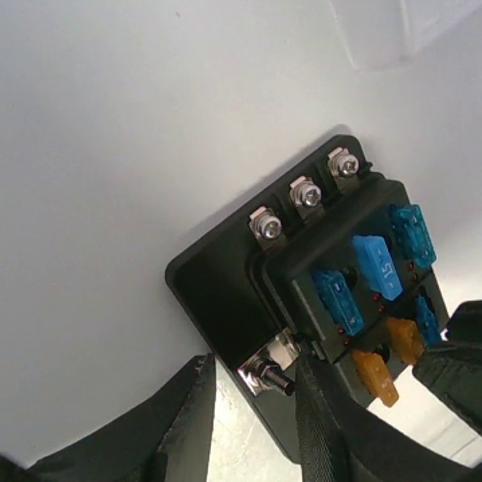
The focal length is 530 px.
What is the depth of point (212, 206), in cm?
14.3
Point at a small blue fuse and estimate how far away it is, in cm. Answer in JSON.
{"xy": [407, 220], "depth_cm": 14.5}
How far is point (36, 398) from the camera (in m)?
0.131
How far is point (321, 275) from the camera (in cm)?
13.9
